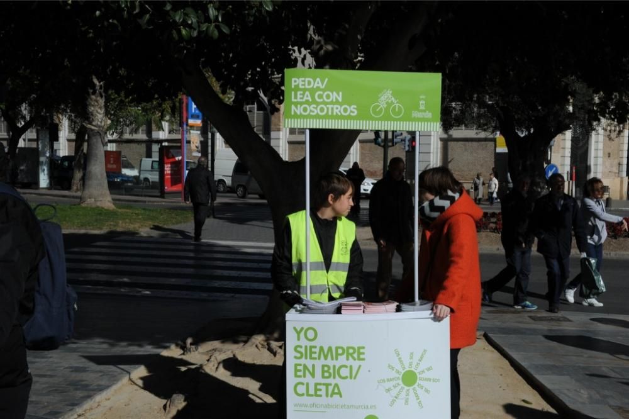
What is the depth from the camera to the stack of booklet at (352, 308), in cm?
428.9
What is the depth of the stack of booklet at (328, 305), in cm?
435.5
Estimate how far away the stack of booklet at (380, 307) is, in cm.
433.2
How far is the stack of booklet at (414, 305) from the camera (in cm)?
442.2
